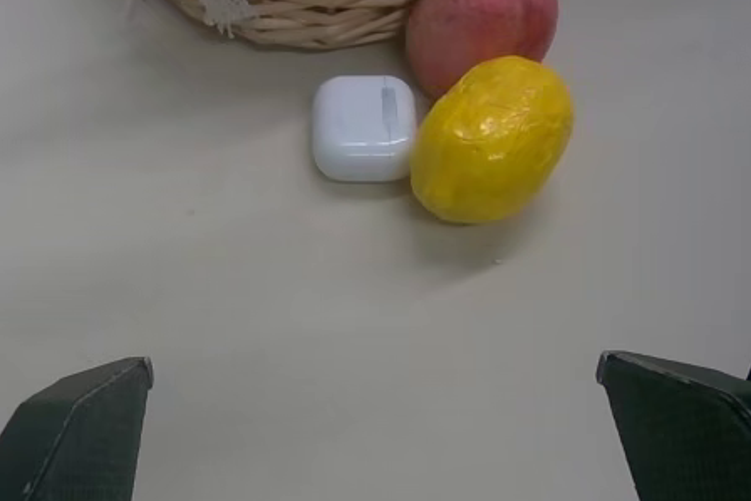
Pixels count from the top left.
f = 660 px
Input: Give your best guess for how wide the lemon at (493, 138) is. Answer in centimetres. Roughly is fine.
Output: About 5 cm
Input: Depth to the small white case at (362, 113), please. Answer in centimetres. Roughly is fine.
Output: About 28 cm
Input: Give the depth of the lemon at (493, 138) relative to the camera. Answer in centimetres. Roughly is fine.
Output: About 23 cm
Input: Between the lemon at (493, 138) and the small white case at (362, 113), what's the distance? Answer in centimetres. Roughly is fine.
Output: About 7 cm
